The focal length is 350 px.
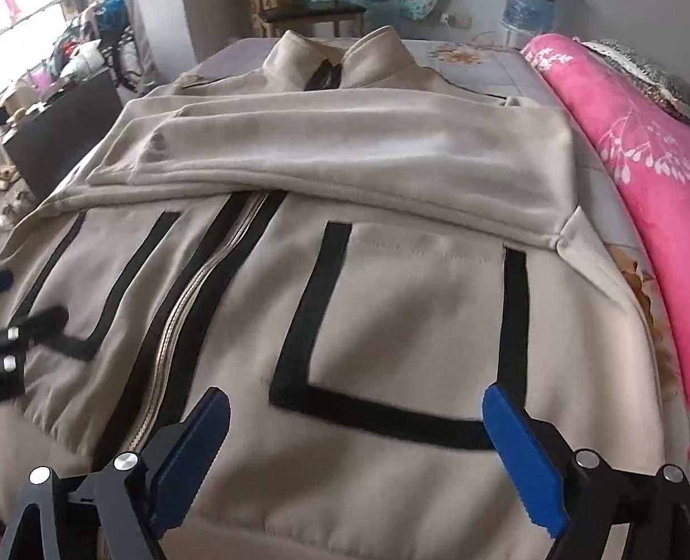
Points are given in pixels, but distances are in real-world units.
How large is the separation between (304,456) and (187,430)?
64mm

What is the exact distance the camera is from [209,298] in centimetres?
17.7

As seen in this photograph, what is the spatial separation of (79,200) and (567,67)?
0.695 metres

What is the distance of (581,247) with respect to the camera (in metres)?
0.170

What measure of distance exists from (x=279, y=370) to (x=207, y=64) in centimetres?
57.0

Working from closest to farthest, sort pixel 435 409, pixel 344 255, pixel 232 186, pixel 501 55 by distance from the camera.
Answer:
pixel 435 409 → pixel 344 255 → pixel 232 186 → pixel 501 55

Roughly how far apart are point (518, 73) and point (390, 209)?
39.1cm

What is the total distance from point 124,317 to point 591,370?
253mm

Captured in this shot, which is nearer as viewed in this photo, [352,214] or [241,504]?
[241,504]

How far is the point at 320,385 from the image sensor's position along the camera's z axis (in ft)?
0.490

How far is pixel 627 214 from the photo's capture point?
0.209m

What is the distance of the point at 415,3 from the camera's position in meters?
1.362

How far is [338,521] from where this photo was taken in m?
0.113

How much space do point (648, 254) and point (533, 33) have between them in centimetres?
167.2

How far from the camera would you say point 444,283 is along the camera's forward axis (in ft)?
0.602

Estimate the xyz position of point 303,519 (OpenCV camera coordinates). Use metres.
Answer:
(-0.017, 0.095, 0.114)

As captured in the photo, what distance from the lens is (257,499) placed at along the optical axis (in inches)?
4.67

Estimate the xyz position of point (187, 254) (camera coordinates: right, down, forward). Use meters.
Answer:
(-0.100, -0.017, 0.205)

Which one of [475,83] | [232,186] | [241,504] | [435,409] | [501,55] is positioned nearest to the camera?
[241,504]

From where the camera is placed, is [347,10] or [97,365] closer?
[97,365]

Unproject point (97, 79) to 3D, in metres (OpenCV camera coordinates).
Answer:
(-1.005, -0.832, 0.963)

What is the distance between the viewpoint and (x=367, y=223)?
0.212m

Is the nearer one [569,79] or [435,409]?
[435,409]
